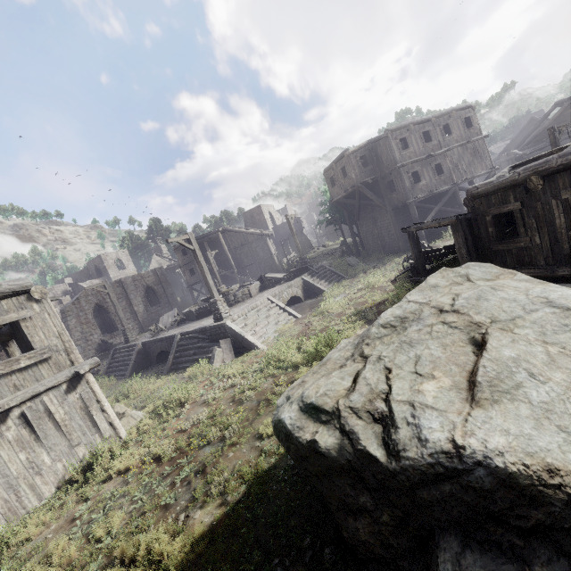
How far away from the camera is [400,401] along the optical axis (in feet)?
11.1

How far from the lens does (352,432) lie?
329 cm

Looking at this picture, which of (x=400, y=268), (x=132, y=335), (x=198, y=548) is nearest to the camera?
(x=198, y=548)

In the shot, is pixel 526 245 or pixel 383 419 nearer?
pixel 383 419

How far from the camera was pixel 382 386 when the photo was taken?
11.9 feet

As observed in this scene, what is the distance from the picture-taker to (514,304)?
184 inches

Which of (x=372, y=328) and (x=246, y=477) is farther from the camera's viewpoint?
(x=246, y=477)

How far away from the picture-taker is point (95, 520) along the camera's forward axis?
5852 mm

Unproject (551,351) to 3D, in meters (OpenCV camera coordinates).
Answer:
(3.48, 0.86, 3.73)

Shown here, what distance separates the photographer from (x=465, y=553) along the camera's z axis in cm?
260

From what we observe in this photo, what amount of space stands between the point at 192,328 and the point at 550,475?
14913mm

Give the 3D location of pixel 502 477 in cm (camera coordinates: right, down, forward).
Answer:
(194, 172, 255)

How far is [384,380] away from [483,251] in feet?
30.3

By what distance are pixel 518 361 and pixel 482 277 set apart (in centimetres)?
265

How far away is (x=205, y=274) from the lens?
47.6 feet

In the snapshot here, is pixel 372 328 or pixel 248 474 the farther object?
pixel 248 474

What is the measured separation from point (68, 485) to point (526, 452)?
9781 millimetres

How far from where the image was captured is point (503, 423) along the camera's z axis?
2.85 metres

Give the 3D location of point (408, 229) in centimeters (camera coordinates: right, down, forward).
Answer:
(549, -249, 1277)

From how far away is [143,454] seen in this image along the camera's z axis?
7480 millimetres

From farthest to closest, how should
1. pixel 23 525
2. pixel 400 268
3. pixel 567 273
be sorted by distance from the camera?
1. pixel 400 268
2. pixel 567 273
3. pixel 23 525

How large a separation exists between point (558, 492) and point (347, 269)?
23.4 metres

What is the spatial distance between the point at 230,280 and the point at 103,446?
106ft
